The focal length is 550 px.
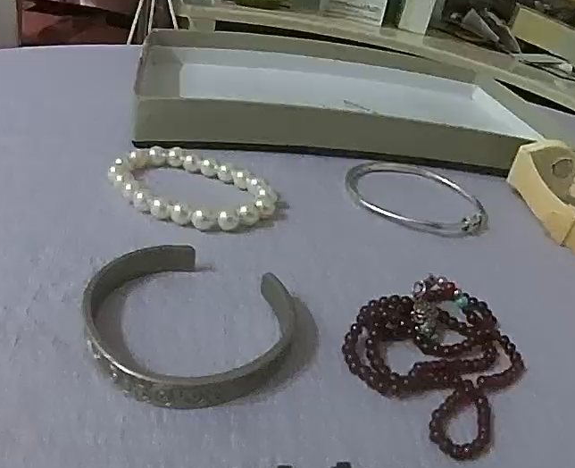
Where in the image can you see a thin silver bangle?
(415, 198)

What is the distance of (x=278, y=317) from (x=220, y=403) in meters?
0.042

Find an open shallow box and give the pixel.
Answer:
(315, 97)

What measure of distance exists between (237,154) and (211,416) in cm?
17.1

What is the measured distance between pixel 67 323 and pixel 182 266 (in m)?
0.047

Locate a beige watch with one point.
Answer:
(573, 201)

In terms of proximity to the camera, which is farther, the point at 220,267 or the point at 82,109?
the point at 82,109

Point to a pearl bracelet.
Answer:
[191, 187]

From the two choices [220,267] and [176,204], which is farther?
[176,204]

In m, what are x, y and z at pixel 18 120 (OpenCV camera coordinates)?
(-0.164, -0.077, 0.306)

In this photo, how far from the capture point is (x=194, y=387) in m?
0.142

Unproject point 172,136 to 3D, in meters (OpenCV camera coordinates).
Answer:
(-0.059, -0.052, 0.280)

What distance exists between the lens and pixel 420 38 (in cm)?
87.3

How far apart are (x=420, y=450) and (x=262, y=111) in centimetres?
19.5

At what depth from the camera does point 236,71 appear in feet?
1.398

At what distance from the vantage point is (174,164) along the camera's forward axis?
265 mm

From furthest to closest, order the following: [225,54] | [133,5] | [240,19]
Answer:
[133,5] > [240,19] > [225,54]

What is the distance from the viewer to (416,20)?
90.5cm

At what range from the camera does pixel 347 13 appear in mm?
881

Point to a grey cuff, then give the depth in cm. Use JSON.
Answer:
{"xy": [197, 325], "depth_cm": 17.1}

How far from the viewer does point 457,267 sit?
8.91 inches

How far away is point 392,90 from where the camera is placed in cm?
45.4
